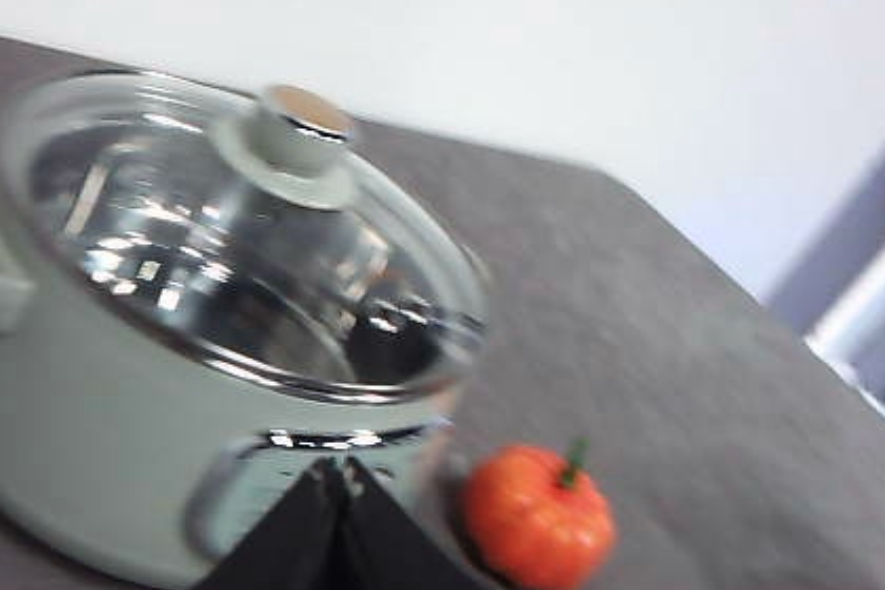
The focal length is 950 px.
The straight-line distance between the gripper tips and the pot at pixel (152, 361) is 22.2 centimeters.
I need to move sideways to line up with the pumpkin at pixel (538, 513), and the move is 10.9 centimeters to the right.
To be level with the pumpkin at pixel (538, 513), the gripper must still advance 32.7 centimeters.
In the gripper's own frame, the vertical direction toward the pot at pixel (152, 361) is down.
